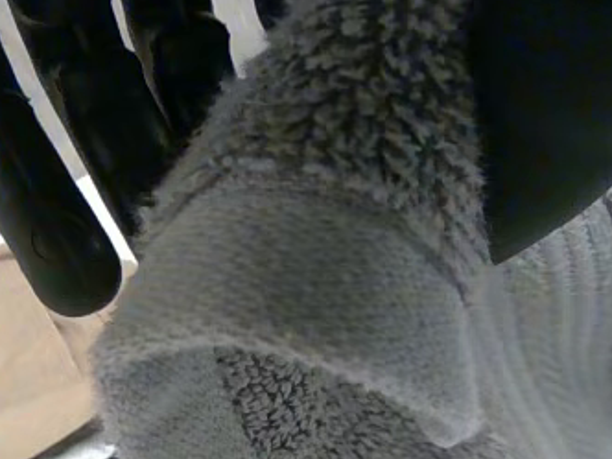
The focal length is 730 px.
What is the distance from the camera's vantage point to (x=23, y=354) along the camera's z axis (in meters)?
0.432

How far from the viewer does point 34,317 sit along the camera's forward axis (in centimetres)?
45.4

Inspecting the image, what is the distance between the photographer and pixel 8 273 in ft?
1.588

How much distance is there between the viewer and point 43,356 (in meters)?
0.426
